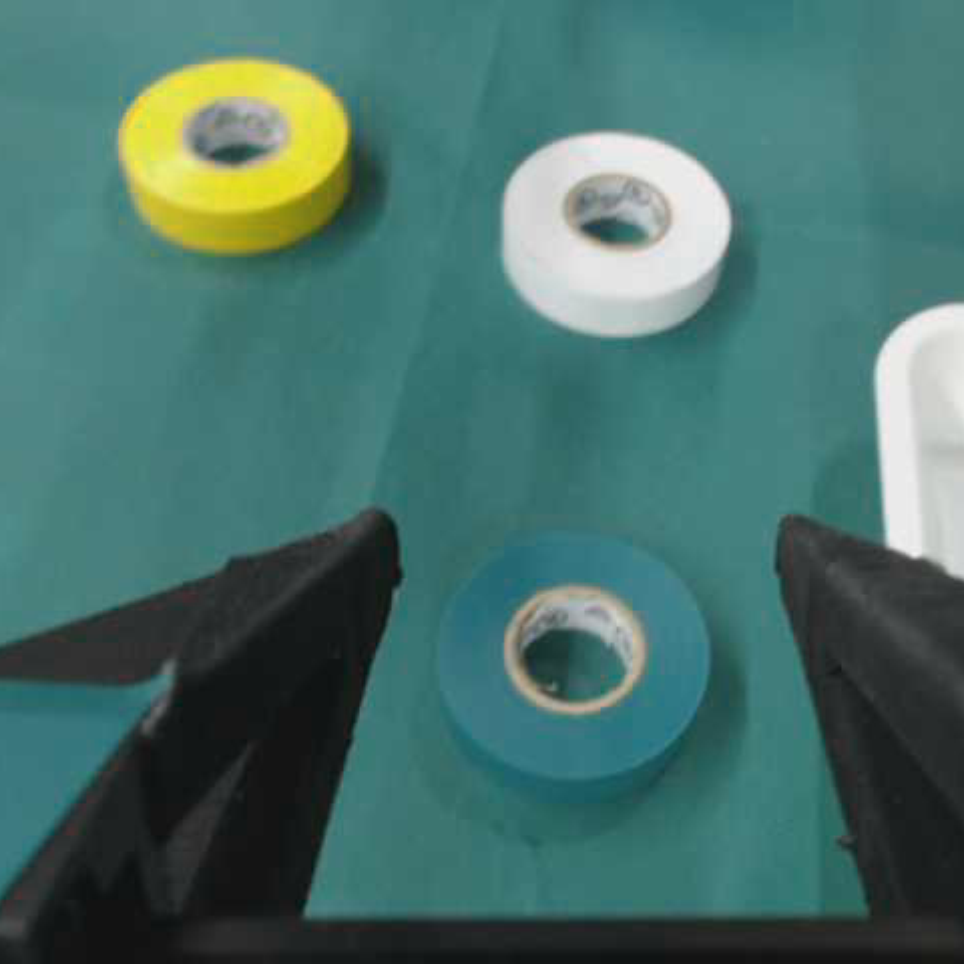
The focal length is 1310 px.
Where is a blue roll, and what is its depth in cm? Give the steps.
Location: (589, 748)
Endpoints: (442, 621), (697, 707)
Size in the image = √((697 - 442)² + (707 - 621)²) = 269 px
True size ≈ 7.0 cm
Depth = focal length · true size / size in the image = 1310 · 7.0 / 269 = 34.1 cm
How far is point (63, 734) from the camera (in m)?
0.084
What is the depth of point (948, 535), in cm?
39.4
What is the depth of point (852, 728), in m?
0.132
